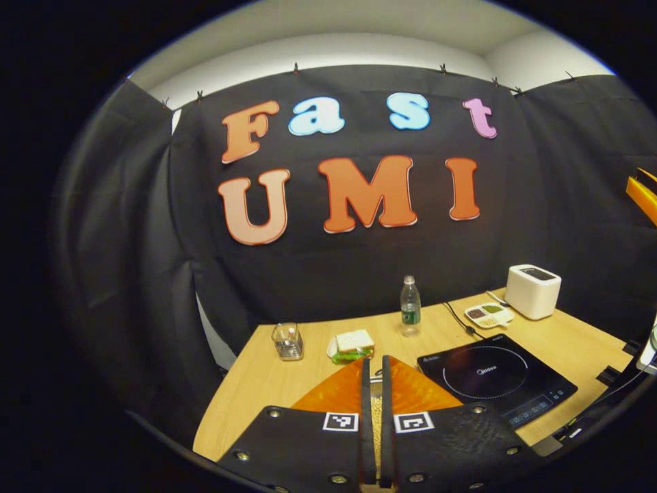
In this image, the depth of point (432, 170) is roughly 30.9 inches.
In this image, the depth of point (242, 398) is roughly 15.7 inches.
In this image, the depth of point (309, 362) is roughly 22.2 inches.
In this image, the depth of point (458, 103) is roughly 27.2 inches.
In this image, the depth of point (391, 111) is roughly 29.3 inches.
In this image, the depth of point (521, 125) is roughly 25.3 inches.
